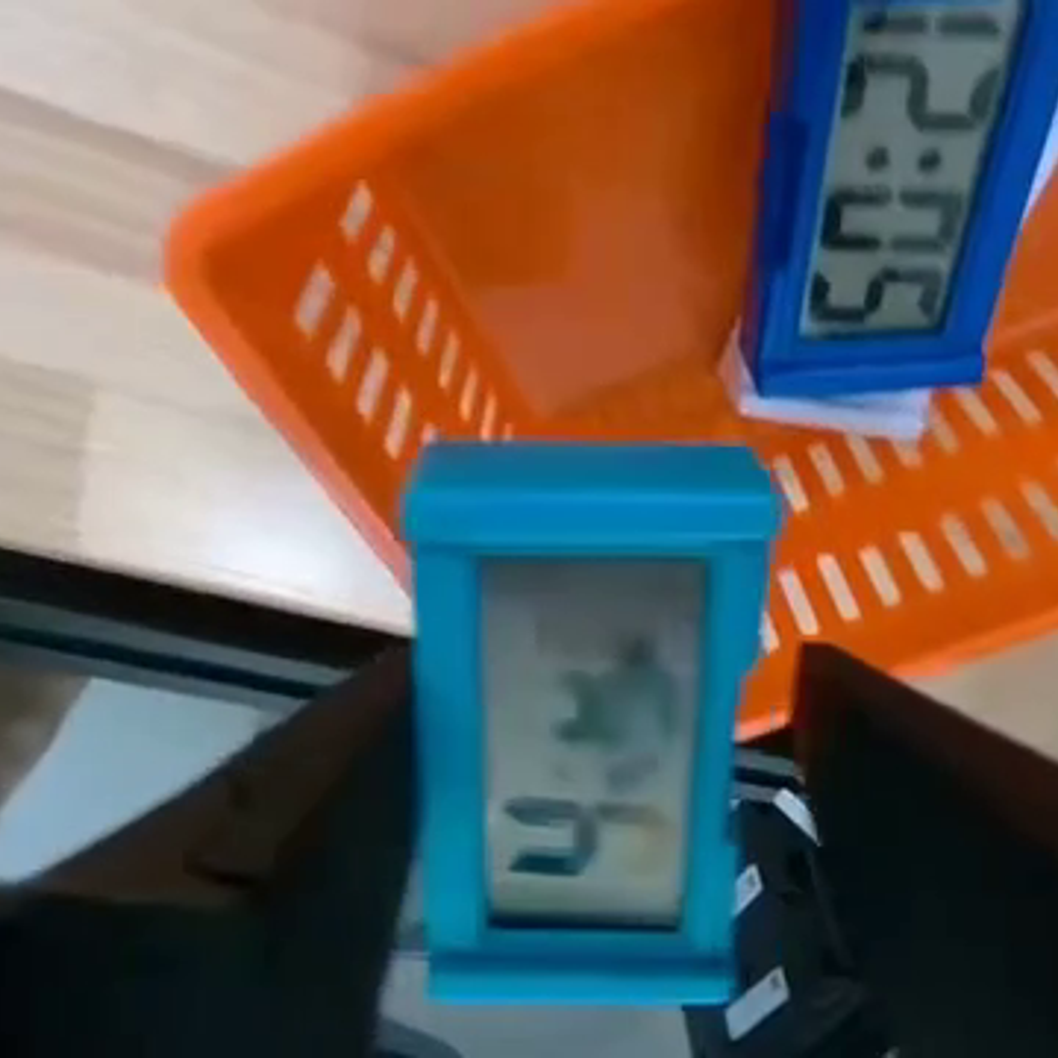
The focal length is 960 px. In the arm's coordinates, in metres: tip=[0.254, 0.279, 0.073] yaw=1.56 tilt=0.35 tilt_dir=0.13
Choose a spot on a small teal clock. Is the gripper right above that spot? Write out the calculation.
Small teal clock: pixel (589, 733)
Going straight down, the gripper lands at: (623, 685)
Error right in the picture ≈ -0.006 m
Error up in the picture ≈ 0.008 m, after correcting for the viewing angle (in raw pixels, the point is below the landing spot)
Picture right, in the arm's axes = (cos(yaw), sin(yaw)) = (cos(1.56), sin(1.56)) = (0.011, 1.000)
Picture up, in the arm's axes = (-sin(yaw), cos(yaw)) = (-1.000, 0.011)
Move = error right × picture right + error up × picture up = -0.006 × (0.011, 1.000) + 0.008 × (-1.000, 0.011) = (-0.008, -0.006) m
Goal = tip + move = (0.254, 0.279) + (-0.008, -0.006) = (0.246, 0.273) m
Length of the move = √((-0.008)² + (-0.006)²) = 0.010 m
Lined up (within 0.02 m)? 0.010 < 0.02, so yes
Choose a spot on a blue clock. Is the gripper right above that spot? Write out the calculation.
Blue clock: pixel (921, 177)
Going straight down, the gripper lands at: (623, 685)
Error right in the picture ≈ 0.048 m
Error up in the picture ≈ 0.035 m
Picture right, in the arm's axes = (cos(yaw), sin(yaw)) = (cos(1.56), sin(1.56)) = (0.011, 1.000)
Picture up, in the arm's axes = (-sin(yaw), cos(yaw)) = (-1.000, 0.011)
Move = error right × picture right + error up × picture up = 0.048 × (0.011, 1.000) + 0.035 × (-1.000, 0.011) = (-0.034, 0.048) m
Goal = tip + move = (0.254, 0.279) + (-0.034, 0.048) = (0.220, 0.327) m
Length of the move = √((-0.034)² + 0.048²) = 0.059 m
Lined up (within 0.02 m)? 0.059 ≥ 0.02, so no
